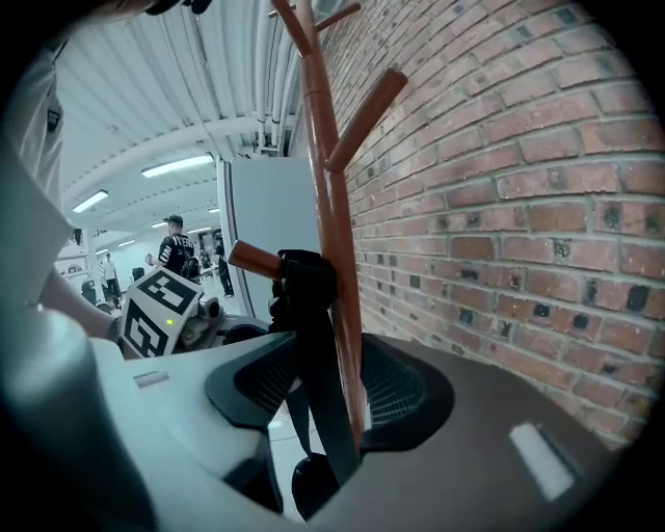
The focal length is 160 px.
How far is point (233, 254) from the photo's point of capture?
0.089m

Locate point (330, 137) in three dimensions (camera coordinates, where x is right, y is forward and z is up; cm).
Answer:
(-0.1, 11.7, 11.1)

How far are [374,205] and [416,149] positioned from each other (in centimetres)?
26.3

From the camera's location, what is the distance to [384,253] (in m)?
0.588

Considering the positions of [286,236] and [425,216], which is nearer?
[425,216]

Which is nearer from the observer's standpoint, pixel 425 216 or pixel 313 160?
pixel 313 160

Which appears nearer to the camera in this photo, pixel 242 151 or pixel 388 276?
pixel 388 276

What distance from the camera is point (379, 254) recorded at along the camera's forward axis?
0.622m

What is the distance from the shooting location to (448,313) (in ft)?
1.192

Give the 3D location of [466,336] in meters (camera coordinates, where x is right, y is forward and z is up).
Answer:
(0.350, 0.312, -0.192)

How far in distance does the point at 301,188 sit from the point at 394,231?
455mm

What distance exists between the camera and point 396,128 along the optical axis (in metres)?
0.377

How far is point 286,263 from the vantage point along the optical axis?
112mm

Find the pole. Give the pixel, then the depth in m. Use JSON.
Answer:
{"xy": [338, 260], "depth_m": 0.121}

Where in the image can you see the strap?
[311, 342]

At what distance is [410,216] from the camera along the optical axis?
0.433 metres

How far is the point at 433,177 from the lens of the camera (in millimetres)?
327

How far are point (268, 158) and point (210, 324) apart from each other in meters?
0.731

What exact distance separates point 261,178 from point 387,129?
0.536 metres
